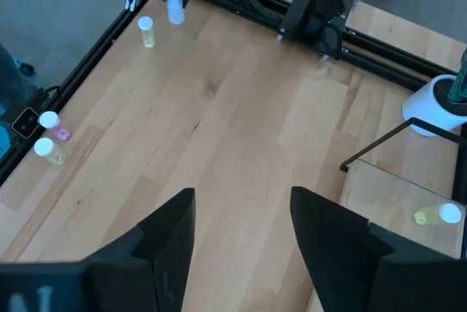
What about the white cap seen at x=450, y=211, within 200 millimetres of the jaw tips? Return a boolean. False
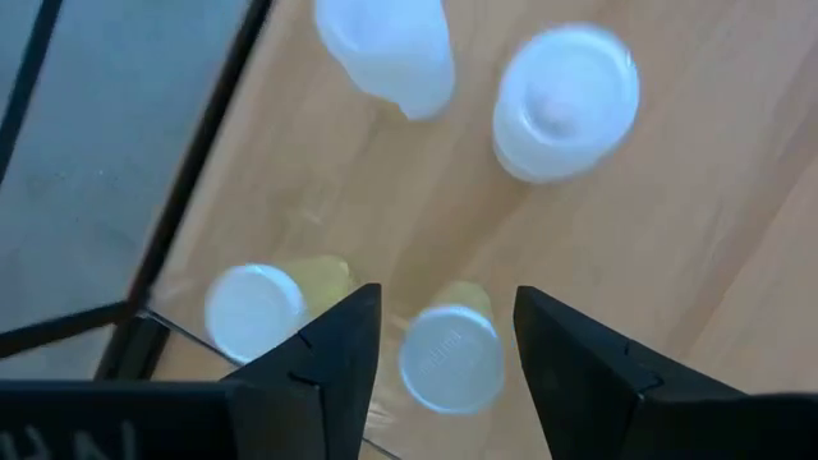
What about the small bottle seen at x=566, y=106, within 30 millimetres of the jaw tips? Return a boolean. False
